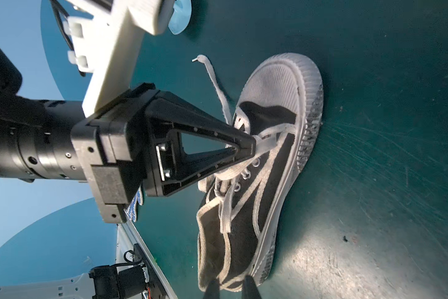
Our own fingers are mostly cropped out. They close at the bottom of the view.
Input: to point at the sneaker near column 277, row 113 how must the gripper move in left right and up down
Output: Right by 1.9 inches / up by 1.7 inches.
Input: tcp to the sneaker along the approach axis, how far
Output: 5.1 inches.
